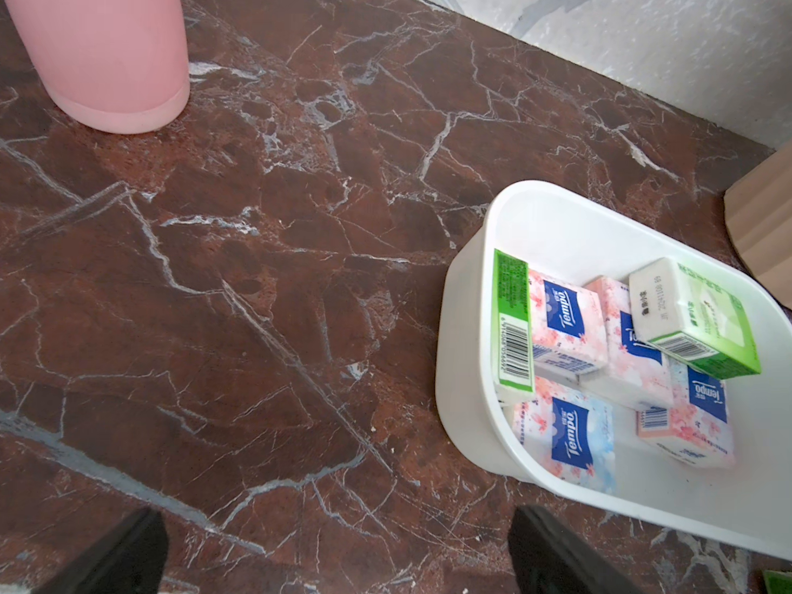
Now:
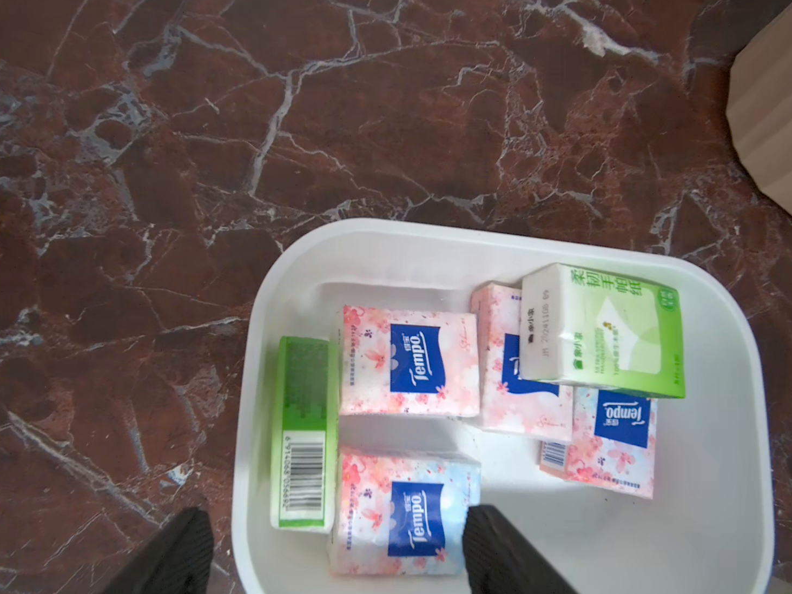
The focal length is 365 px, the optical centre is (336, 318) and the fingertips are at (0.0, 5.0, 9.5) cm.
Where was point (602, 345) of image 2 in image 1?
[706, 315]
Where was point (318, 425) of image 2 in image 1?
[522, 316]
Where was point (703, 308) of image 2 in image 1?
[762, 318]
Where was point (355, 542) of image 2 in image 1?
[527, 438]
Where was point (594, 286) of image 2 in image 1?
[693, 277]
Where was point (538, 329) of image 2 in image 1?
[653, 303]
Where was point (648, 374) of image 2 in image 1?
[738, 345]
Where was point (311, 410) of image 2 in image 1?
[516, 304]
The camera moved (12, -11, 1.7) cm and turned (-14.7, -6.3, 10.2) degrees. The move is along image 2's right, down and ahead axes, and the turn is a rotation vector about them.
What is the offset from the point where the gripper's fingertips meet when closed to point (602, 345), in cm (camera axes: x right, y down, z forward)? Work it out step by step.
Match in image 1: (706, 315)
Lens distortion: small
With the camera's turn undone = (706, 315) rotated by (14.7, 6.3, -10.2) degrees = (811, 127)
Shift in y = 127 - 345 = -218 px
Pixels from centre = 127 - 318 = -191 px
Depth = (focal length × move down - pixels from centre × move ahead) / shift = (365 × (-11) - (-191) × 1.7) / (-218) = (-4015 - (-324.7)) / (-218) = -3690.3 / (-218) = 16.9 cm
Right of the camera = (x - centre x) × depth / focal length = (602 - 336) × 16.9 / 365 = 12.3 cm
Down from the camera = (y - centre y) × depth / focal length = (345 - 318) × 16.9 / 365 = 1.3 cm
Offset = (right, down, depth) - fingertips = (12.3, 1.3, 16.9) - (0.0, 5.0, 9.5) = (12.3, -3.7, 7.4) cm
Is that point where the fingertips would close? no
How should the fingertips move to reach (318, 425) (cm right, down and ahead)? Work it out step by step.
Match in image 1: (522, 316)
Lens distortion: small
With the camera's turn undone = (522, 316) rotated by (14.7, 6.3, -10.2) degrees = (574, 176)
Shift in x = 574 - 318 = 256 px
Pixels from centre = 574 - 336 = 238 px
Depth = (focal length × move right - pixels from centre × move ahead) / shift = (365 × 12 - 238 × 1.7) / 256 = (4380 - 404.6) / 256 = 3975.4 / 256 = 15.5 cm
Right of the camera ≈ -0.8 cm
Down from the camera ≈ 4.3 cm
Offset = (right, down, depth) - fingertips = (-0.8, 4.3, 15.5) - (0.0, 5.0, 9.5) = (-0.8, -0.7, 6.0) cm
Is that point where the fingertips would close? no
